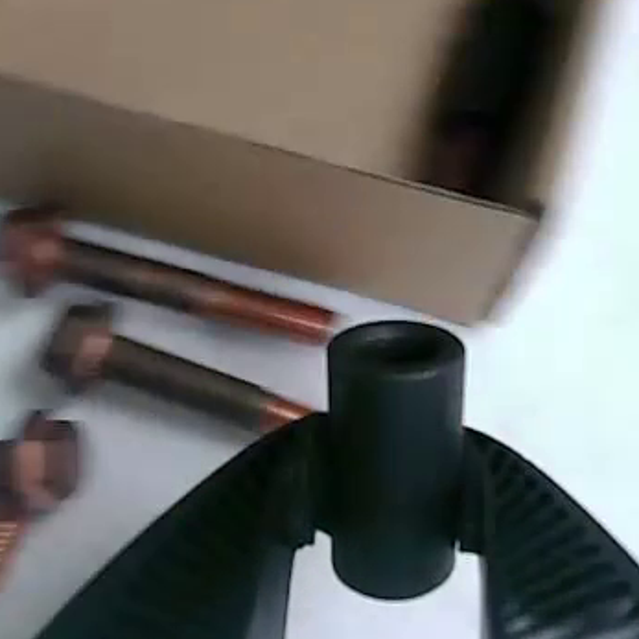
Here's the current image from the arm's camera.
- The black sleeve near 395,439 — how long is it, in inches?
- 1.6 inches or so.
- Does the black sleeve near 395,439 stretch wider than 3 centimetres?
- nope
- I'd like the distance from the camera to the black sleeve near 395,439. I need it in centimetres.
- It's 11.3 centimetres away.
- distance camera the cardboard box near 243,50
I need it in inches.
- About 8.1 inches from the camera.
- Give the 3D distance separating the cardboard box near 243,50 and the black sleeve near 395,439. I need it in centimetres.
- Somewhere around 13.1 centimetres.
